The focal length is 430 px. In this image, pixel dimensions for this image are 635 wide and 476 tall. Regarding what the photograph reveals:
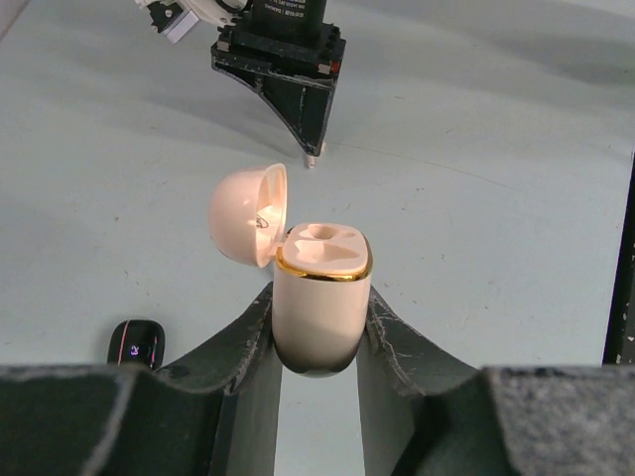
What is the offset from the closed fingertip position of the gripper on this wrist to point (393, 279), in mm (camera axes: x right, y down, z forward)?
(66, 17, 230)

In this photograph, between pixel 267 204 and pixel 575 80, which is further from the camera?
pixel 575 80

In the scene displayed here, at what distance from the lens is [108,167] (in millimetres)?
442

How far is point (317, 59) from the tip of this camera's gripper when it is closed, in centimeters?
24.2

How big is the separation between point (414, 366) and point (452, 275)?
1.028 feet

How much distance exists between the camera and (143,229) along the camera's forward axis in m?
0.415

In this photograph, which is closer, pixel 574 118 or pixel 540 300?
pixel 540 300

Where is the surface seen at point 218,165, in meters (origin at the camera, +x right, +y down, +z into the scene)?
(-0.099, -0.073, 0.432)

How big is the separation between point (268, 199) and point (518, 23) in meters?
0.483

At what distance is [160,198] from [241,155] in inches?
3.58

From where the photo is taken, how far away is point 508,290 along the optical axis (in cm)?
36.7

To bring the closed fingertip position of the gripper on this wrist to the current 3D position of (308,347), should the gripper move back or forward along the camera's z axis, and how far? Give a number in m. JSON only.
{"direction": "back", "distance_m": 0.053}

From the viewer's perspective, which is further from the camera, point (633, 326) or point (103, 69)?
point (103, 69)

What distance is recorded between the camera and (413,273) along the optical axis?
14.93 inches

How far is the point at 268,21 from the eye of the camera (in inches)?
12.67

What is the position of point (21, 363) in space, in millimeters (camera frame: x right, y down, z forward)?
(-263, 112, 383)

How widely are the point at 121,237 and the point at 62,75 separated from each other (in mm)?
222

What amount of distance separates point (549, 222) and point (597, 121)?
0.124 m

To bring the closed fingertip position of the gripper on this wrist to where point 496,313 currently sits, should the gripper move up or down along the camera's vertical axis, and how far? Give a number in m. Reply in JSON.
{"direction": "down", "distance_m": 0.046}

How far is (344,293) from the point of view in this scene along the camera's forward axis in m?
0.093

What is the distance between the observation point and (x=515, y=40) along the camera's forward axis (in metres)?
0.452

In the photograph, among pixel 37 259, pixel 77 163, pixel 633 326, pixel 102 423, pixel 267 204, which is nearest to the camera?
pixel 102 423

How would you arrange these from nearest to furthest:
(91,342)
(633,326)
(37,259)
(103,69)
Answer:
(633,326)
(91,342)
(37,259)
(103,69)

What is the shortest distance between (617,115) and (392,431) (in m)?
0.476

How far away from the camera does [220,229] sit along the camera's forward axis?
3.79 inches

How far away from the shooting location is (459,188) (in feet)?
1.318

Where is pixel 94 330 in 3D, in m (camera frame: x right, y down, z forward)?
(-0.200, 0.083, 0.387)
